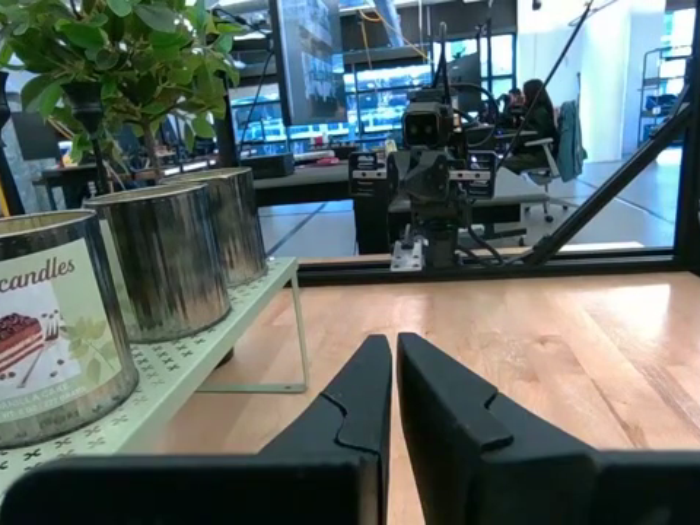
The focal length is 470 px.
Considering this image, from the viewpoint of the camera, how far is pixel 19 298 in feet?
0.596

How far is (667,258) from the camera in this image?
71.4 cm

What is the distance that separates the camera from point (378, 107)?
3.997 metres

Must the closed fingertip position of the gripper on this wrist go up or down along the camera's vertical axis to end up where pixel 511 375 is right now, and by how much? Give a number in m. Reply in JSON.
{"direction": "down", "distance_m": 0.092}

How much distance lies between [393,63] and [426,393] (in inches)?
172.59

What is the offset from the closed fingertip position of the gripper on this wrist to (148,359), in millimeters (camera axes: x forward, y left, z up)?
(157, 124, -35)

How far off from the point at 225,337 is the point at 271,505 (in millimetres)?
270

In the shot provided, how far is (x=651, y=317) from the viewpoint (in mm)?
562

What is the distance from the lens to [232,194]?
369mm

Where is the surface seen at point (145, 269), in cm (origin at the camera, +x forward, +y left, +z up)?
(27.4, 12.0, -0.4)

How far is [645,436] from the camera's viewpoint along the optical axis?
365 mm

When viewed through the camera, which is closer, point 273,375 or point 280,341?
point 273,375

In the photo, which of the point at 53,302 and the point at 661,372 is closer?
the point at 53,302

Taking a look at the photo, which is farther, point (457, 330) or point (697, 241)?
point (697, 241)

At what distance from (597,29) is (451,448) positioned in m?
5.359

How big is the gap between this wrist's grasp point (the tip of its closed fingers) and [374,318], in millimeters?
534

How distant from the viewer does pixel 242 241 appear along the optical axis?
38.2 cm

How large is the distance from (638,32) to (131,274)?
206.95 inches

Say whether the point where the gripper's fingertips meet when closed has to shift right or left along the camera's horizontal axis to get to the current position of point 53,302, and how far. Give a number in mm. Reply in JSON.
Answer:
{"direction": "left", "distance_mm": 130}

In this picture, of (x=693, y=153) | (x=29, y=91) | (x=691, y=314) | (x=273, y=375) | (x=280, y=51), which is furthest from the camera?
(x=280, y=51)

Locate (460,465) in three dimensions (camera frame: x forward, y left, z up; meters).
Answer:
(0.065, -0.015, -0.028)

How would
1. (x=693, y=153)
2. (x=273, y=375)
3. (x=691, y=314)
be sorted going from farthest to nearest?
(x=693, y=153)
(x=691, y=314)
(x=273, y=375)

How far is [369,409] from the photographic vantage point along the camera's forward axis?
6.9 centimetres

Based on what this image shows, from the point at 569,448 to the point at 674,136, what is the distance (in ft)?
2.485

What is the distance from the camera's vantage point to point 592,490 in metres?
0.036

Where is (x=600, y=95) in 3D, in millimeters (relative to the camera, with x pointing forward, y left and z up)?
(4587, -2417, 1616)

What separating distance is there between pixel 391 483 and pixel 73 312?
251 mm
